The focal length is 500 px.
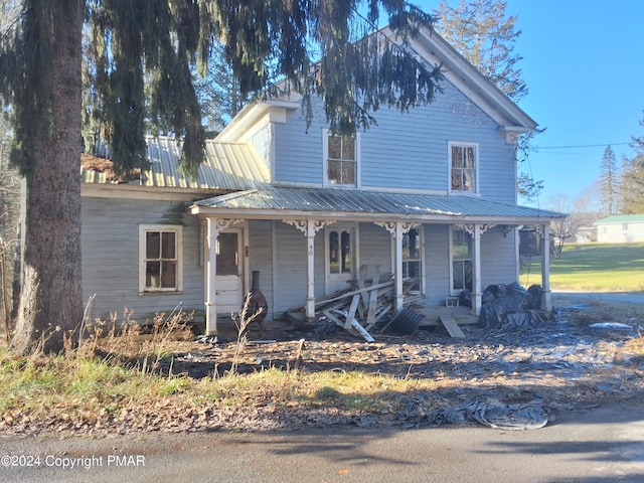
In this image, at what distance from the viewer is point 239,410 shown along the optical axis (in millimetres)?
5309

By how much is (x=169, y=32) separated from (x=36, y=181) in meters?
2.96

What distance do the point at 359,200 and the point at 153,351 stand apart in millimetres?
6786

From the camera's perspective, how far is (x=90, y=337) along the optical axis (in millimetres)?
7449

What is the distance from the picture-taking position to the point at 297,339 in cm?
1093

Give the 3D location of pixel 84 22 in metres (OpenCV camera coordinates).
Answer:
(-3.76, -3.46, 7.85)

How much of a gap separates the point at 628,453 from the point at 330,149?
34.0 ft

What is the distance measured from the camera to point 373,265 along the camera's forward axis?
45.8 feet

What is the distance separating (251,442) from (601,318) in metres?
11.9

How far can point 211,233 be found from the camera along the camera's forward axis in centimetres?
1068

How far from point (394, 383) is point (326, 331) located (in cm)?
527

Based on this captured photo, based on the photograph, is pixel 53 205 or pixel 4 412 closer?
pixel 4 412

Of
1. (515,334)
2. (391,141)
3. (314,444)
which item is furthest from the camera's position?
(391,141)

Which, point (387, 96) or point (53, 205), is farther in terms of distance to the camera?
point (387, 96)

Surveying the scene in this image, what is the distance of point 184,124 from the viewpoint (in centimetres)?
835

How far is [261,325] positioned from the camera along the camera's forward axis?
11586 mm

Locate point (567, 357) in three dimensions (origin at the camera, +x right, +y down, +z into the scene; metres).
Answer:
(4.40, 2.09, 8.92)

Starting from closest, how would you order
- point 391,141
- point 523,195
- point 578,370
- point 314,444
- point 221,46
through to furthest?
point 314,444
point 578,370
point 221,46
point 391,141
point 523,195

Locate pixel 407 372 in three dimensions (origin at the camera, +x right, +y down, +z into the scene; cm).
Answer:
(129, 199, 754)

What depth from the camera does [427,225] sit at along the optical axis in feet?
48.5

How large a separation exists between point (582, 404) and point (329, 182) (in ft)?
28.8

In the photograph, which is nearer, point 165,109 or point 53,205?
point 53,205

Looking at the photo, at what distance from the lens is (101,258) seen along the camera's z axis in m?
11.1
